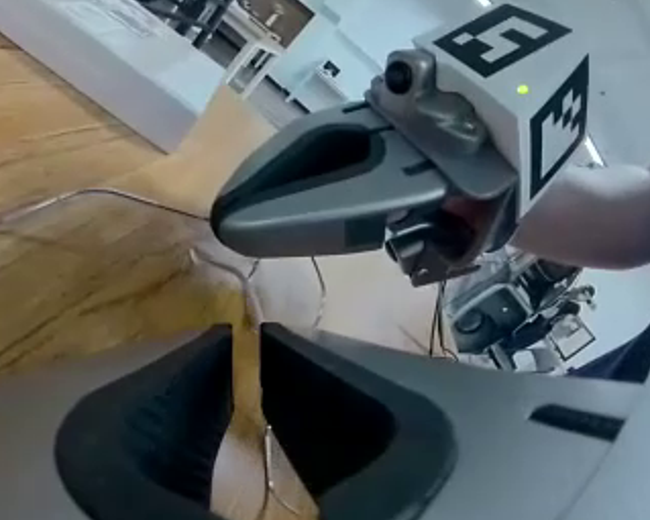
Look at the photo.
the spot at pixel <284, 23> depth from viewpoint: 3.813 meters.
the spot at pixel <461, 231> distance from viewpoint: 0.155 meters.
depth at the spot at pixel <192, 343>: 0.091 meters.
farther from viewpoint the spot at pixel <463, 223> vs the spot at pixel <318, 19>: The spot at pixel <318, 19>.
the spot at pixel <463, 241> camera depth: 0.155 meters.
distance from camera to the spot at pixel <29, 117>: 0.098 meters.
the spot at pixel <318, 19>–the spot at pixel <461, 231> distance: 5.134 meters.
